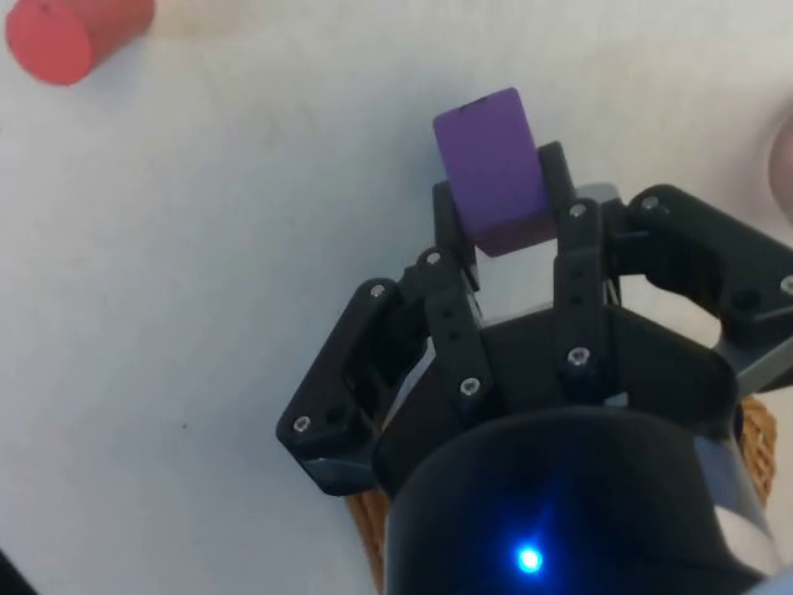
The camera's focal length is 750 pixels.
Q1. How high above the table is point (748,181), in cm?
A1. Its height is 0.0 cm.

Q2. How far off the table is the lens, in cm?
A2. The camera is at 29.9 cm.

